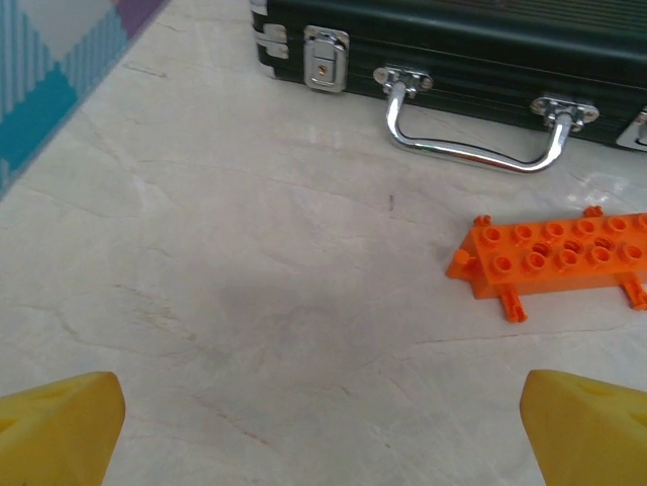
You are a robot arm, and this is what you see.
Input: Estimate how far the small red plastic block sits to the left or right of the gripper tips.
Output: Right by 13.4 centimetres.
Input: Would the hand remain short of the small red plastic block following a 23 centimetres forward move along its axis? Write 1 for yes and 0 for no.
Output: 0
